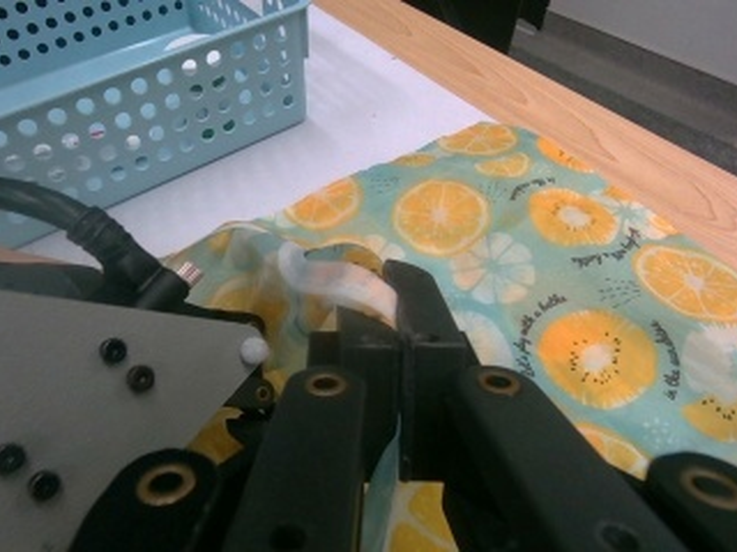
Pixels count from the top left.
- point <335, 431> vs point <703, 254> nearer: Point <335, 431>
- point <353, 330> distance from lens: 8.8 cm
- how much farther point <696, 152> is than point <268, 219>: 102.5 cm
